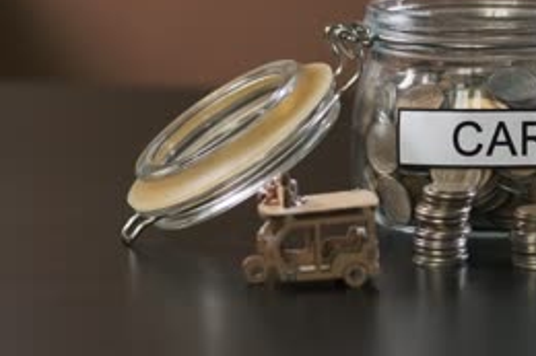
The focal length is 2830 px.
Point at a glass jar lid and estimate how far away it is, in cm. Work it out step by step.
Position in the image: (231, 145)
Opposite edges: (122, 229), (330, 75)
Size in pixels = √((330 - 122)² + (229 - 75)²) = 259 px
True size ≈ 10.6 cm
Depth = focal length × true size / size in pixels = 2830 × 10.6 / 259 = 115.8 cm
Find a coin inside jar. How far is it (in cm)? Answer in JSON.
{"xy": [518, 87], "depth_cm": 116.4}
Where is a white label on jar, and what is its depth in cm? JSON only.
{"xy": [495, 138], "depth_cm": 113.7}
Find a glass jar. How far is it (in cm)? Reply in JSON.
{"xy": [415, 112], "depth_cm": 115.0}
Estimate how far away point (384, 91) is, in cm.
118.1
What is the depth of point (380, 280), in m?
1.098
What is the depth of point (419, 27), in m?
1.180
